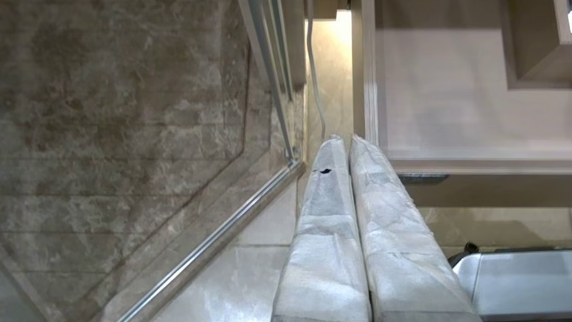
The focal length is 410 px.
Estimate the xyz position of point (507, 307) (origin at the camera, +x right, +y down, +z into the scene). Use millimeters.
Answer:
(310, 205, 545)

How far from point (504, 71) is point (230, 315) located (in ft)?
2.104

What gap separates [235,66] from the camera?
913 mm

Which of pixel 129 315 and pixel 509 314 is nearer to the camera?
pixel 509 314

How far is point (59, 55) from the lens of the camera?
94.3 centimetres

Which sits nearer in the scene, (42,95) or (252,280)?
(252,280)

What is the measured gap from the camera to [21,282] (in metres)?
0.802

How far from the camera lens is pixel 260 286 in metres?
0.786

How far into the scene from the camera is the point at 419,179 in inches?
15.72

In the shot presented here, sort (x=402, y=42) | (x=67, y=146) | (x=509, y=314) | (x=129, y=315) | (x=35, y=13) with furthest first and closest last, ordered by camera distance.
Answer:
(x=35, y=13), (x=67, y=146), (x=129, y=315), (x=402, y=42), (x=509, y=314)

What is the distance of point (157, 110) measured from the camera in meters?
0.889

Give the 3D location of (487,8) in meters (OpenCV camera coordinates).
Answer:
(0.329, -0.250, 0.647)

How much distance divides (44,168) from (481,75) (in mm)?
850

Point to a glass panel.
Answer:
(267, 65)

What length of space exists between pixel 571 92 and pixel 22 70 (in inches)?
42.75

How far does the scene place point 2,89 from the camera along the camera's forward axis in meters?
0.925

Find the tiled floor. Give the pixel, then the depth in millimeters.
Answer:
(210, 314), 775 millimeters

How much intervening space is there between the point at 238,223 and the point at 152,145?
0.249m

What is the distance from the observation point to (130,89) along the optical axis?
0.908 meters
